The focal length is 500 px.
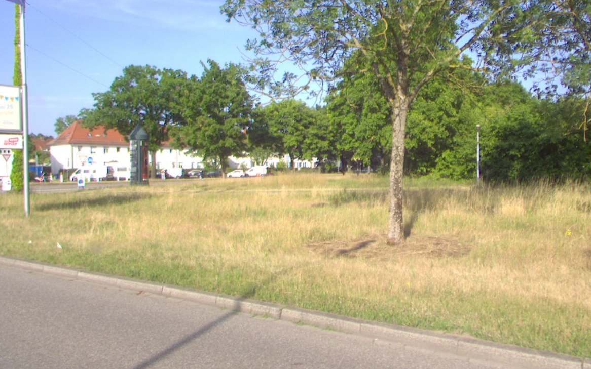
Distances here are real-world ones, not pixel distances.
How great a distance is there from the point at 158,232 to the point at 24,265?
3.87 m

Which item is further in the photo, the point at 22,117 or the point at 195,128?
the point at 195,128

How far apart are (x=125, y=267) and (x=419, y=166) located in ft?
96.8

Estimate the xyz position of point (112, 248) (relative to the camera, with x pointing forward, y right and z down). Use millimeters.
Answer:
(10045, -3498, 1191)

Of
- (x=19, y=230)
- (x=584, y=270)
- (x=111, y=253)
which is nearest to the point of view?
(x=584, y=270)

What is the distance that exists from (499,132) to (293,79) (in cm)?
1842

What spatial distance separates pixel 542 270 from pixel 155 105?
58.9 metres

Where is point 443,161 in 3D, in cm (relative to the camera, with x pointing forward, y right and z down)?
(3310, 1015, -153)

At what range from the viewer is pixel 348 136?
42524mm

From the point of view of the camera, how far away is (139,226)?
46.4ft

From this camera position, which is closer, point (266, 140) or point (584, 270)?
point (584, 270)

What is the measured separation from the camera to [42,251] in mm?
9805

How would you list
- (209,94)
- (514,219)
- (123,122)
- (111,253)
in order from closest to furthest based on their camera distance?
(111,253) → (514,219) → (209,94) → (123,122)

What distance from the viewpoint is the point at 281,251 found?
10071 millimetres

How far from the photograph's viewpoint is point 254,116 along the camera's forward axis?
5015 cm

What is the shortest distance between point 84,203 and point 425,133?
1941cm

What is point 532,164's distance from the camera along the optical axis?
26439 mm

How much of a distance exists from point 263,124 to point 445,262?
50.3m

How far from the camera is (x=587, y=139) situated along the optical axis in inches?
996

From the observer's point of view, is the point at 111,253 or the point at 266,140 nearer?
the point at 111,253

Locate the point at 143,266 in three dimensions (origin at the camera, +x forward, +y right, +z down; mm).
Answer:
(8001, -2320, 1218)

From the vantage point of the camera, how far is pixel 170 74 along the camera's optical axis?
63.1 metres

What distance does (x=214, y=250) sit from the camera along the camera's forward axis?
10.0m
